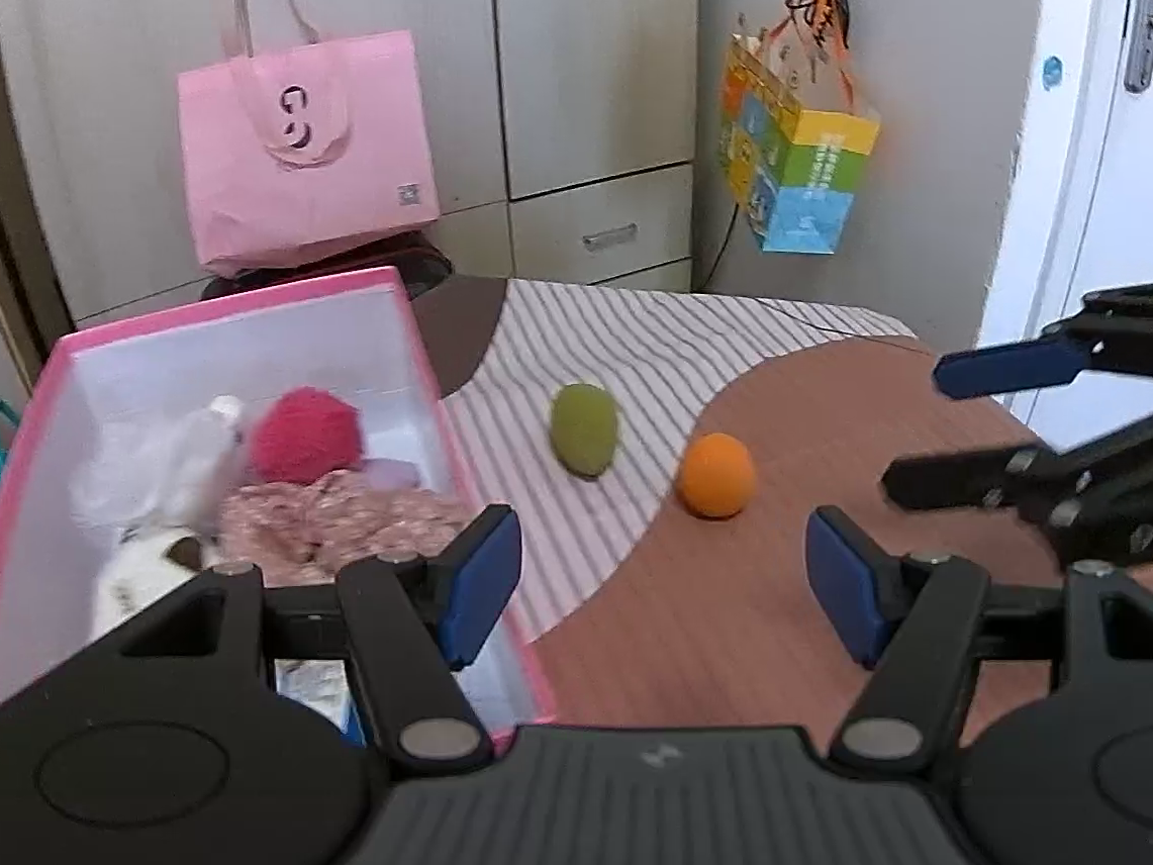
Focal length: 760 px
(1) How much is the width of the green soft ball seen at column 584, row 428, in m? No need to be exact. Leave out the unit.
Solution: 0.04
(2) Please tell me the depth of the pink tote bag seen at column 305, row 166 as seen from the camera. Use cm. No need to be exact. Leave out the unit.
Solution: 83
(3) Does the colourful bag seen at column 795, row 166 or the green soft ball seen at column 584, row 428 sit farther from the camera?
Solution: colourful bag
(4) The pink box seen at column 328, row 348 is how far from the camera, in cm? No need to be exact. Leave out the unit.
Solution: 39
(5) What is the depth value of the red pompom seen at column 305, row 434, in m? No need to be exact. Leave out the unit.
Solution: 0.33
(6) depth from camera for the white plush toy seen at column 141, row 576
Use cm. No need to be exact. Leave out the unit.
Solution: 25
